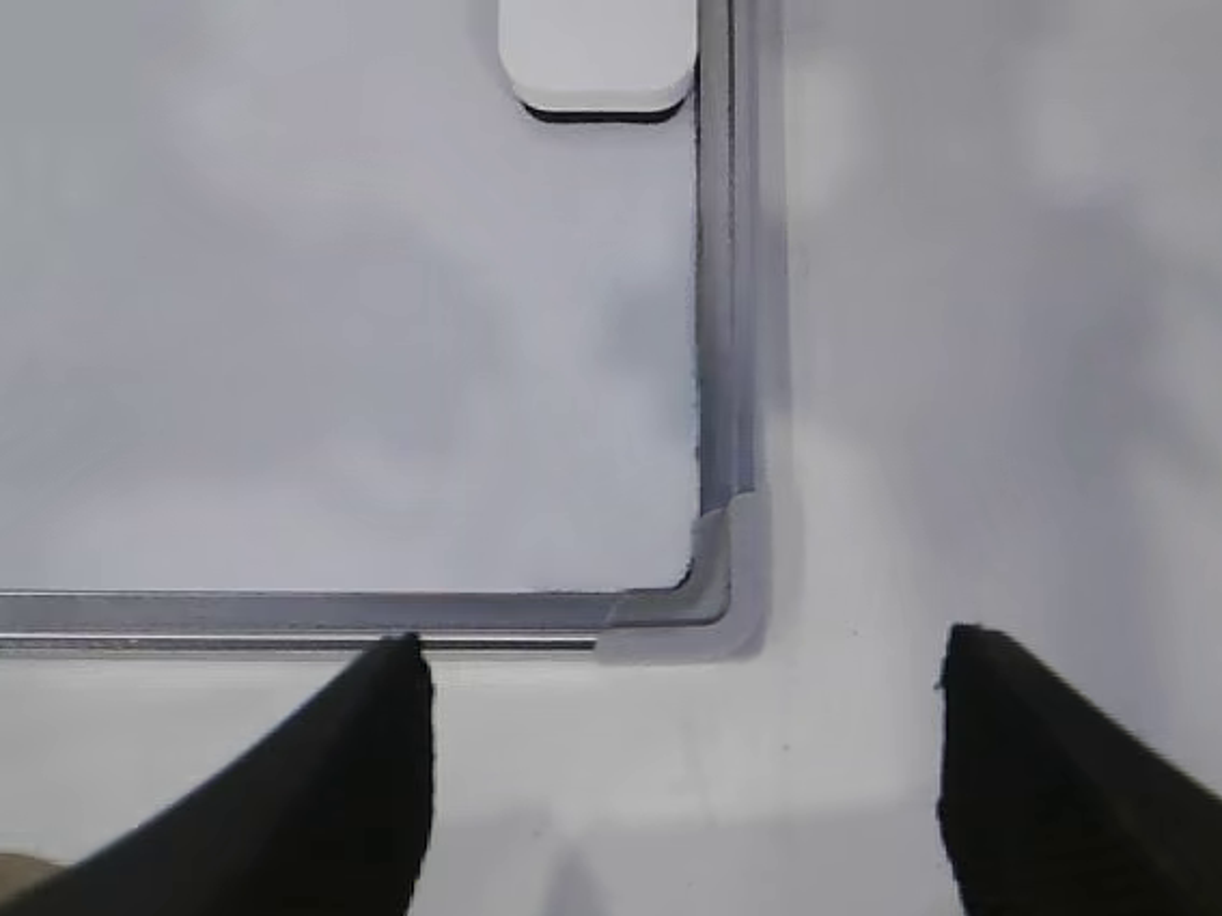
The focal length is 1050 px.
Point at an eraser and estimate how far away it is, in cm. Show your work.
Location: (598, 54)
Edges: (501, 60), (695, 60)
Apparent span = 695 − 501 = 194 px
True span ≈ 6.0 cm
Depth = focal length × true span ÷ apparent span = 1050 × 6.0 ÷ 194 = 32.5 cm
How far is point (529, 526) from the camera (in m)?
0.312
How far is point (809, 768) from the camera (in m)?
0.302
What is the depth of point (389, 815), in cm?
10.4
